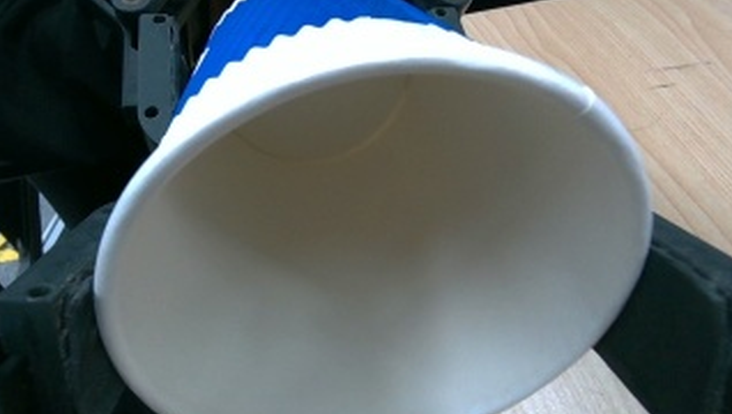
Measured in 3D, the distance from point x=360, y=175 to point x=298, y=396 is 2 inches.
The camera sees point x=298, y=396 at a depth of 3 inches.
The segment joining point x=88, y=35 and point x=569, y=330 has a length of 11 inches.
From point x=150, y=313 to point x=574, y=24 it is 17 inches.
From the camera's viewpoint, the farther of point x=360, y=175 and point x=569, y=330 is point x=360, y=175.
